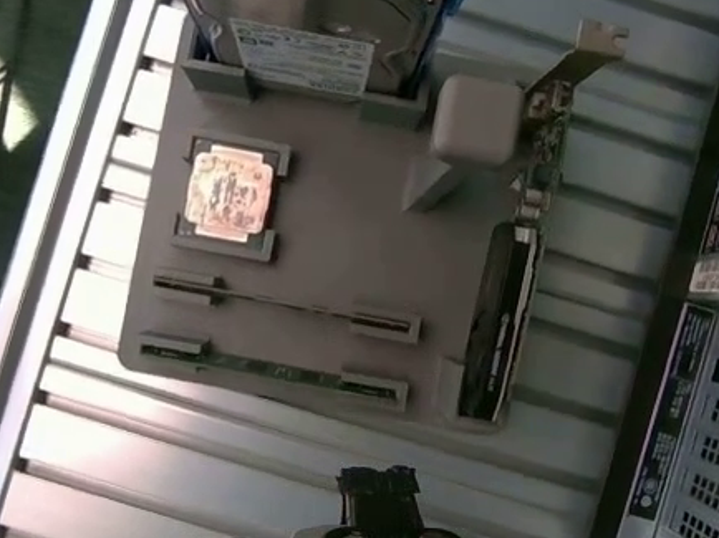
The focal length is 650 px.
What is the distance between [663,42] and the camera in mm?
386

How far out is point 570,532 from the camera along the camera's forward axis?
1.219 feet

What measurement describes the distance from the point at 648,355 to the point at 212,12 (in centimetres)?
28.5

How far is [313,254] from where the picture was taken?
0.362 metres

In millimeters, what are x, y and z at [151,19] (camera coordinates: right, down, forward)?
(-121, -145, 373)

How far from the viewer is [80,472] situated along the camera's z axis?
0.361 m

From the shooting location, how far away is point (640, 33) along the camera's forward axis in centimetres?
38.6

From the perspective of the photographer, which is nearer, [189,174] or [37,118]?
[189,174]

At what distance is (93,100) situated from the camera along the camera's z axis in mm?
371

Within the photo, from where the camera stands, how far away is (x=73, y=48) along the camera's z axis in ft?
3.915

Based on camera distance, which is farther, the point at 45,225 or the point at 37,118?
the point at 37,118

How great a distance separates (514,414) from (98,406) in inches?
9.28

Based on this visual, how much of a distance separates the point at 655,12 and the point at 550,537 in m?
0.310

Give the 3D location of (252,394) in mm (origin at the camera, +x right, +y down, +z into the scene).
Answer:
(-60, 71, 366)

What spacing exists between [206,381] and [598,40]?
256 mm

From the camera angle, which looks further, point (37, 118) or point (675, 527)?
point (37, 118)

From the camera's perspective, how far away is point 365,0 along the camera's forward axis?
236 mm
